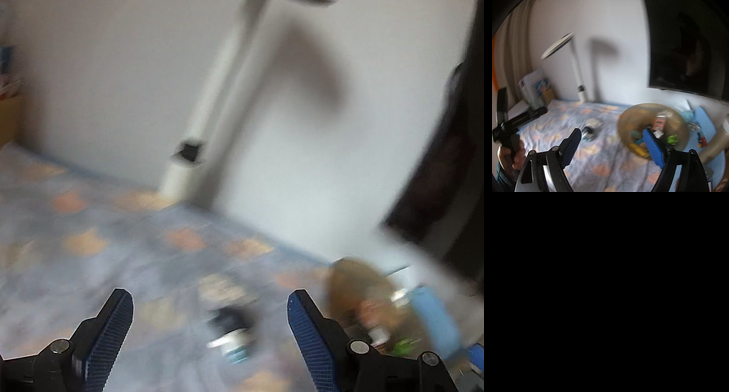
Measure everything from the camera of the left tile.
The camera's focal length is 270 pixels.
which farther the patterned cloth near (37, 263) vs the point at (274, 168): The point at (274, 168).
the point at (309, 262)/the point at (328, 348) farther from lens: The point at (309, 262).
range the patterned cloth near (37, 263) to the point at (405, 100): 63.5 cm.
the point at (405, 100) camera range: 41.7 cm.
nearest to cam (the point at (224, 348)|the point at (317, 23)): The point at (224, 348).
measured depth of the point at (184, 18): 35.4 cm.
